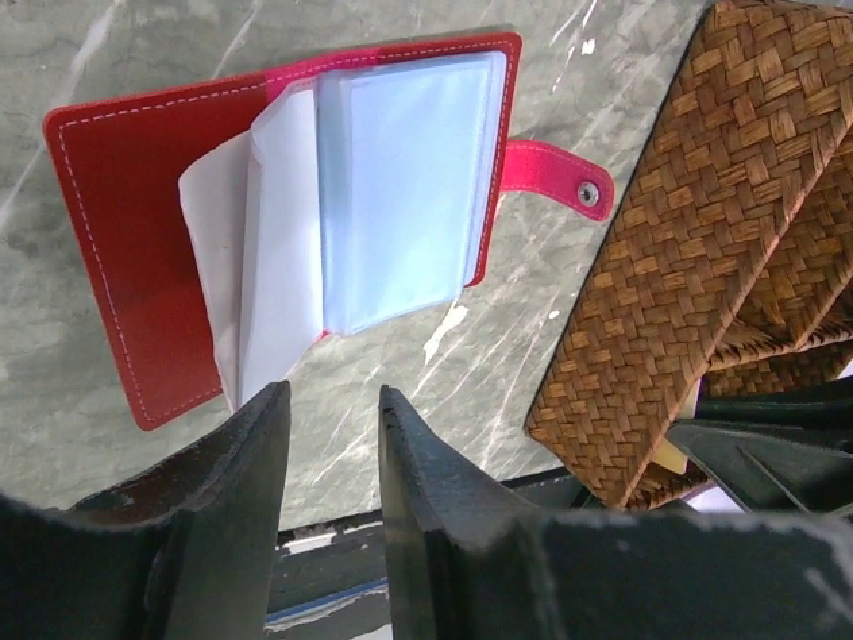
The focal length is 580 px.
Prompt: Imagine arms parked at each side of the frame. Which arm, left or right, would need to stretch less to reach the woven basket seen at <757, 230>? Return JSON.
Response: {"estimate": "right"}

Prompt: Scanning the camera image from right to left, does the red wallet seen at <126, 141> show up later than the gripper? Return JSON.
Response: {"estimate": "yes"}

Prompt: Would you agree or disagree that, from the camera's view, the red wallet seen at <126, 141> is not on the gripper's right? Return JSON.
Response: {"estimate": "agree"}

